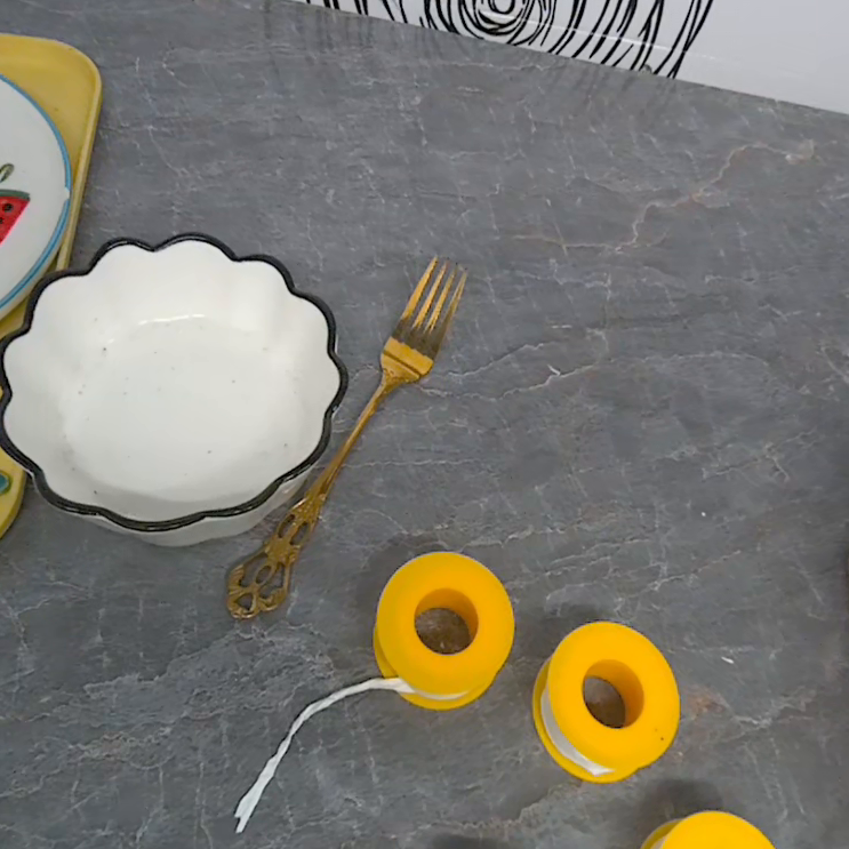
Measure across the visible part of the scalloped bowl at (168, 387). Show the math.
Physical size ≈ 13.3 cm
Opposite edges: (119, 529), (215, 240)
Apparent size = √((215 - 119)² + (529 - 240)²) = 305 px
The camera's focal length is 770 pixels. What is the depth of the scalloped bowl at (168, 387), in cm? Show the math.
Distance = focal length · physical size / apparent size = 770 · 13.3 / 305 = 33.6 cm
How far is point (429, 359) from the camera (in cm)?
40.7
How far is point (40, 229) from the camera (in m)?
0.381
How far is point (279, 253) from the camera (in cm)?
42.3
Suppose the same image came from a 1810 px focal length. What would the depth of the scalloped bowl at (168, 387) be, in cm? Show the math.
Distance = focal length · physical size / apparent size = 1810 · 13.3 / 305 = 78.9 cm
